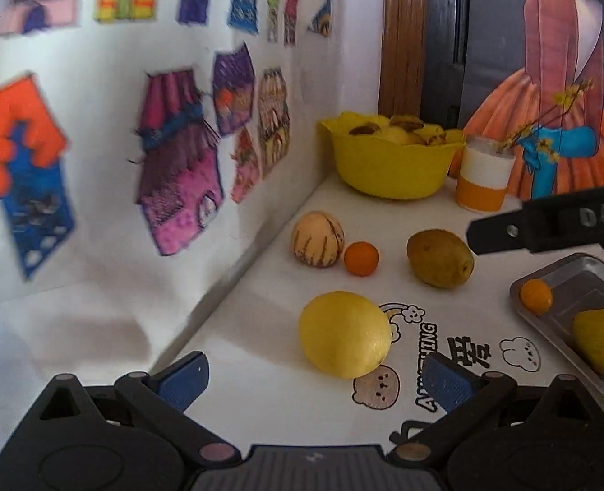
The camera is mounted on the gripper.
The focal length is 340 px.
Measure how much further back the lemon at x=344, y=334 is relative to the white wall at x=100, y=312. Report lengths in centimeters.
4.7
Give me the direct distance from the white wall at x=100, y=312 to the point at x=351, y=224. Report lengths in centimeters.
31.1
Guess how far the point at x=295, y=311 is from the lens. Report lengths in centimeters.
26.8
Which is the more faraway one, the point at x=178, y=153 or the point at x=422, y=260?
point at x=422, y=260
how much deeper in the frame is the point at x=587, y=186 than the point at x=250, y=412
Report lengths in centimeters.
47.7
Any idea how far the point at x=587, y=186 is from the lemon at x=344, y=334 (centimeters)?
91.4
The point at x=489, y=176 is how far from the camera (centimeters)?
41.6
